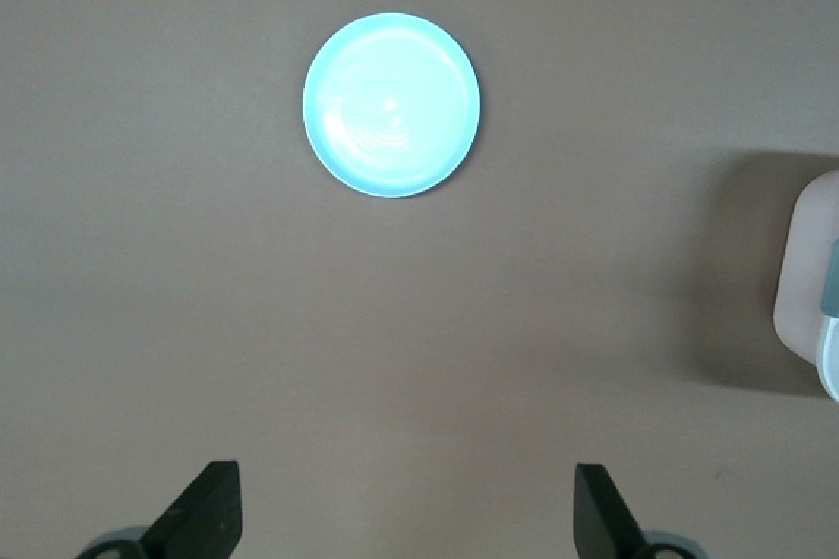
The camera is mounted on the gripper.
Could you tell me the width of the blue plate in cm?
18.8 cm
